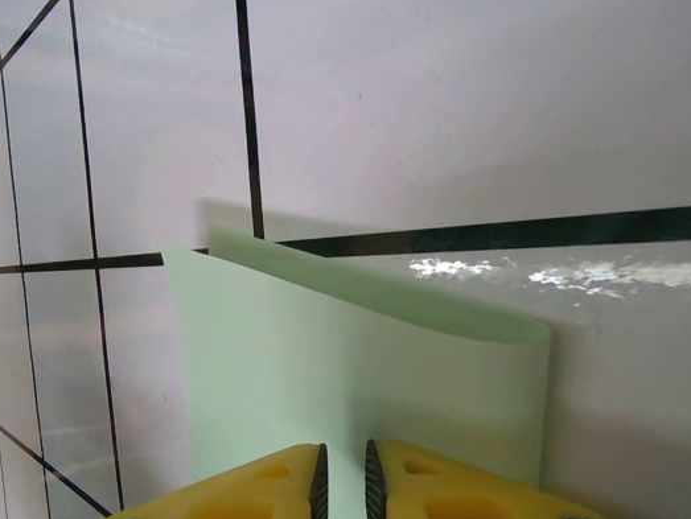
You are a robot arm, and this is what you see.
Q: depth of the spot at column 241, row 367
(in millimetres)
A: 126 millimetres
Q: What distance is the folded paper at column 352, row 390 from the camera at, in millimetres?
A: 99 millimetres
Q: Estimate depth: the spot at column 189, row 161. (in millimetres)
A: 137 millimetres
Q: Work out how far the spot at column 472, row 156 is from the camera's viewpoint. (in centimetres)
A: 8 centimetres
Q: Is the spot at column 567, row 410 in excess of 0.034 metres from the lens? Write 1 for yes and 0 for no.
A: 1
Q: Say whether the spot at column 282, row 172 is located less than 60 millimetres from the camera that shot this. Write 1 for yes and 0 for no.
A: 0
